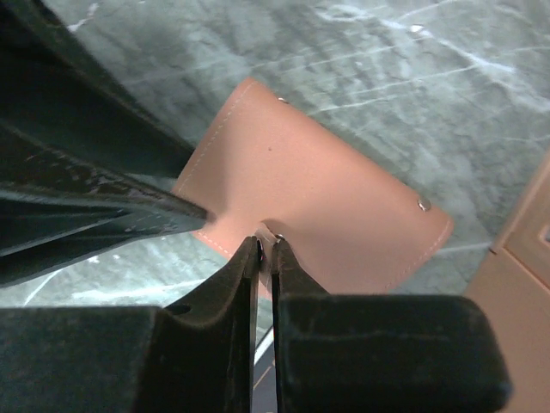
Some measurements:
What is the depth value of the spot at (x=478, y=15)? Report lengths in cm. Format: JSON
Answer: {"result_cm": 12.6}
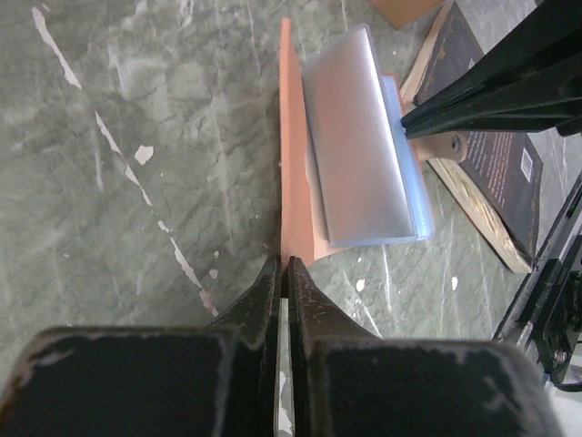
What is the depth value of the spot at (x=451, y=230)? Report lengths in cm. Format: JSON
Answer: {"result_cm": 28.3}
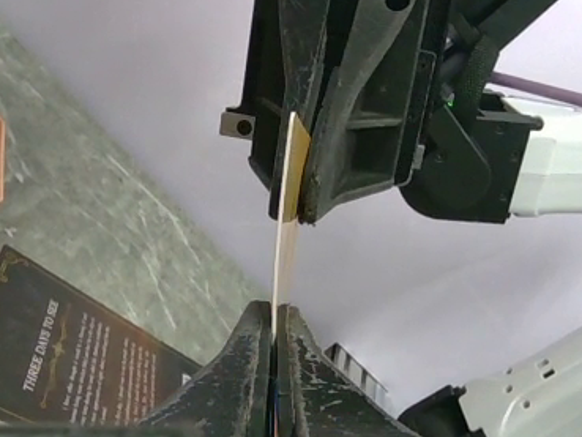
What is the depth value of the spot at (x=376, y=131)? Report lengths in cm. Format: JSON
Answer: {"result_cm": 22.4}
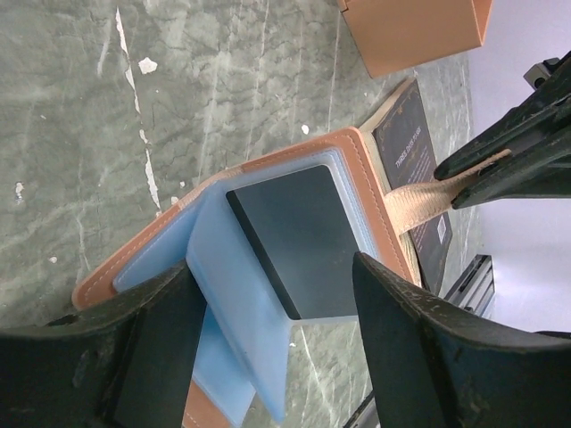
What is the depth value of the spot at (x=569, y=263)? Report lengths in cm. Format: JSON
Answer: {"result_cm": 58.9}
